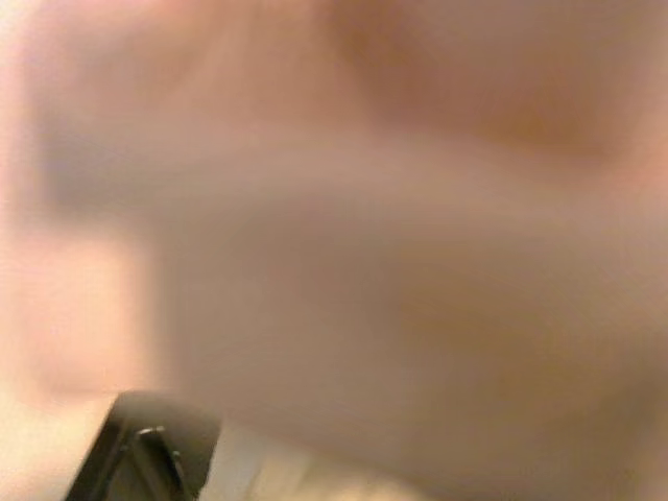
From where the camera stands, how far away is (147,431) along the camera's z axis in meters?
0.073

